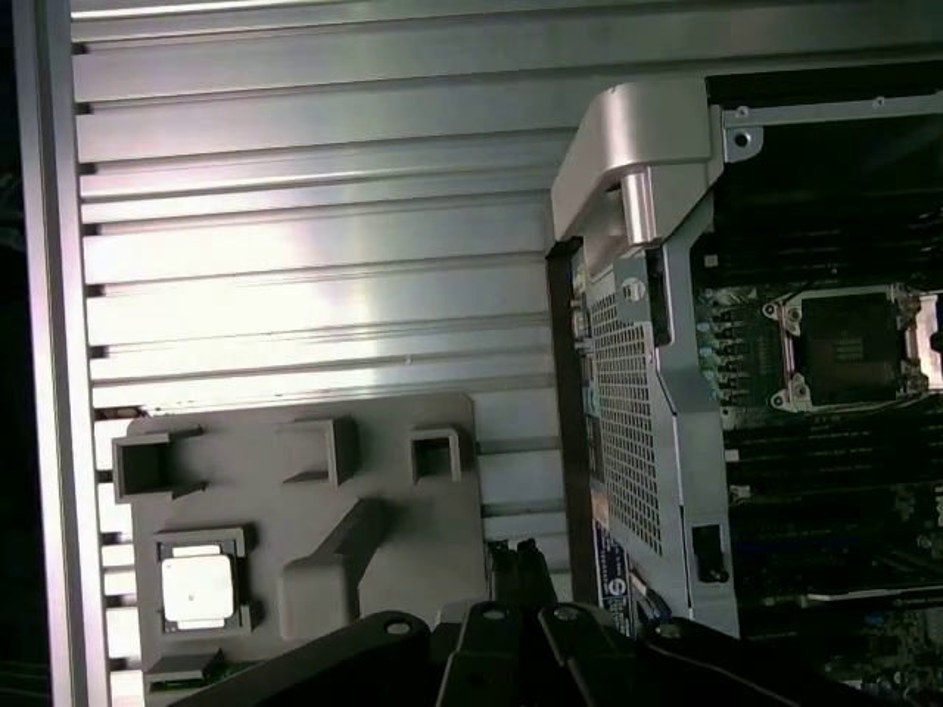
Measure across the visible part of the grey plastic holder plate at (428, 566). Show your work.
Real span ≈ 21.8 cm
Opposite edges: (134, 544), (479, 516)
Apparent span = √((479 − 134)² + (544 − 516)²) = 346 px
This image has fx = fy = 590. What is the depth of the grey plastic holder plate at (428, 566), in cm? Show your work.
Depth = focal length × real span / apparent span = 590 × 21.8 / 346 = 37.2 cm
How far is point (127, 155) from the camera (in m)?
0.375
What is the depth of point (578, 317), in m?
0.340
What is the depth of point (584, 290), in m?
0.325
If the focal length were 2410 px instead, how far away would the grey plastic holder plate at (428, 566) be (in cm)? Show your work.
Depth = focal length × real span / apparent span = 2410 × 21.8 / 346 = 151.8 cm
